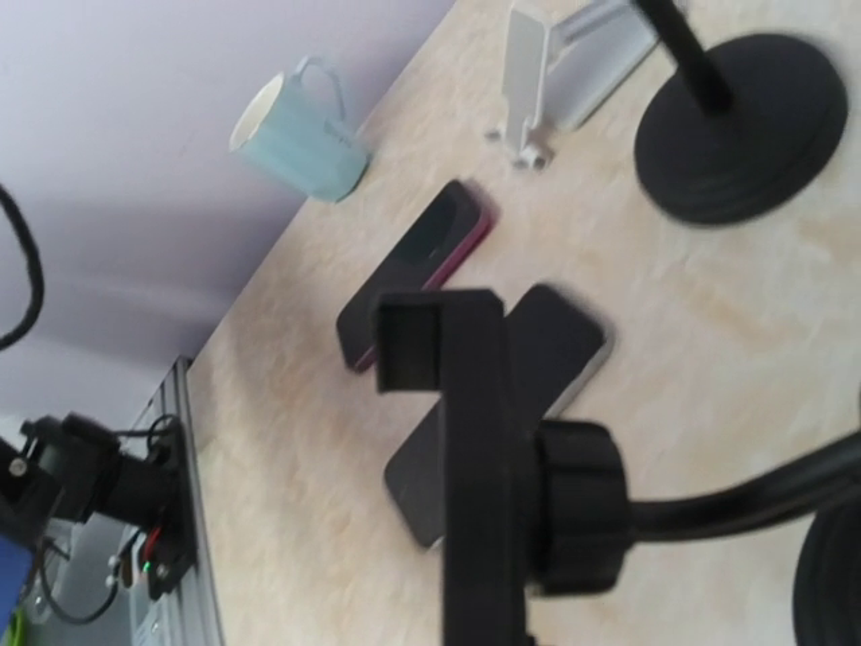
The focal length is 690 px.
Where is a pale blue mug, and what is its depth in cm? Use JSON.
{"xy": [288, 135], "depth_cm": 57.3}
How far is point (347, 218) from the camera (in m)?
0.614
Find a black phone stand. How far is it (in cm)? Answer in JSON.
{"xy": [745, 124], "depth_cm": 29.7}
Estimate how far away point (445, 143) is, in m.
0.542
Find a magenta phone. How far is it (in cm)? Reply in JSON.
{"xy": [452, 225], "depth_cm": 45.8}
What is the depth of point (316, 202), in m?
0.688
